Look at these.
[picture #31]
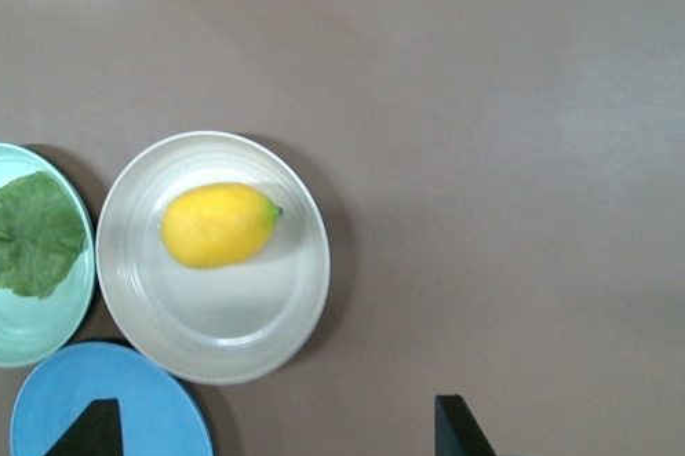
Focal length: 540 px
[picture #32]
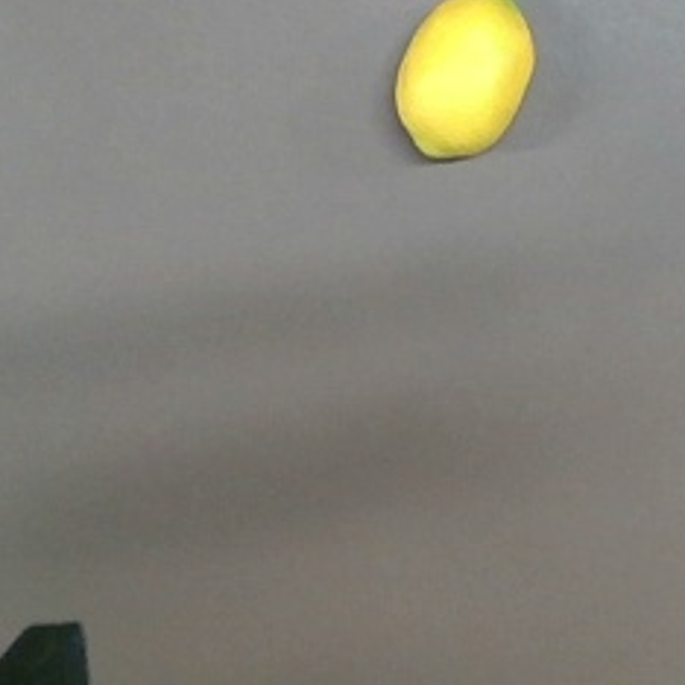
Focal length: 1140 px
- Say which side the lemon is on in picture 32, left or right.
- Right
